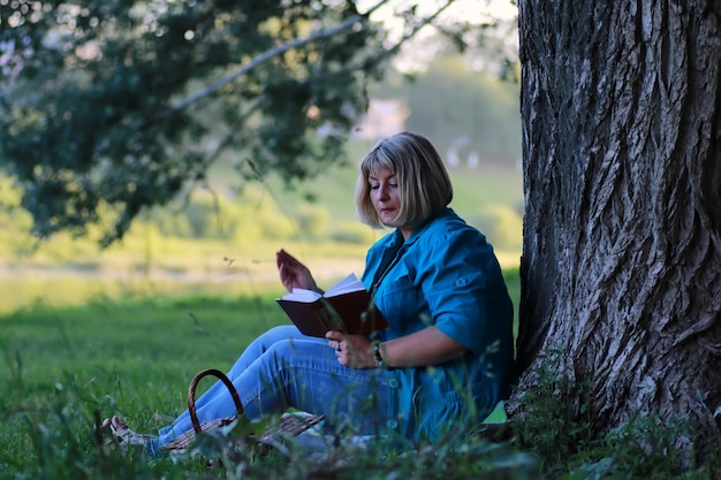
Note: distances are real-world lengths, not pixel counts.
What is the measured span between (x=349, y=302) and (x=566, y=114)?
0.98 meters

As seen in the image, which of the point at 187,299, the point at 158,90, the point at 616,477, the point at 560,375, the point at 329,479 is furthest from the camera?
the point at 187,299

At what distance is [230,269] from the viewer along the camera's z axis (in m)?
8.28

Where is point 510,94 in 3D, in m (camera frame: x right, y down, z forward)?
(5.57, -5.38, 78.25)

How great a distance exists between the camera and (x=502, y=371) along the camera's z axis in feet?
23.9

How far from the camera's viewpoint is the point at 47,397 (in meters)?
6.04

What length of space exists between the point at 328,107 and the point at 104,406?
37.6 ft

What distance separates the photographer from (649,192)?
6.47 m

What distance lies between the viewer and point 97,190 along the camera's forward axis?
19922 millimetres

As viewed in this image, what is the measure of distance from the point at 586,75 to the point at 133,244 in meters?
51.1

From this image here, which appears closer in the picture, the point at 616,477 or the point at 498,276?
the point at 616,477

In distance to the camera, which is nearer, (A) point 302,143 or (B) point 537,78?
(B) point 537,78

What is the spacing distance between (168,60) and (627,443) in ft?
43.3

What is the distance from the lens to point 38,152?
62.6ft

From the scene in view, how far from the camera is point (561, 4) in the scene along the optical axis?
22.6ft

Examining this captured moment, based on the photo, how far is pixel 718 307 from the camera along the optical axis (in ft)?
20.9

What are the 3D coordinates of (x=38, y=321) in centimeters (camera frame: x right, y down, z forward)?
(-321, 82, 2106)

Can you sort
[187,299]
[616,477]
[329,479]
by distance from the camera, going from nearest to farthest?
[329,479] < [616,477] < [187,299]

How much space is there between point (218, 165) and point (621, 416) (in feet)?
216

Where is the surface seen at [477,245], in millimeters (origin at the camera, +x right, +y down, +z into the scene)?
(402, 20, 7266)

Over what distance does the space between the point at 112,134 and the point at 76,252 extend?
2495 cm

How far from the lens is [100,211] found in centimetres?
2069

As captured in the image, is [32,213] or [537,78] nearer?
[537,78]
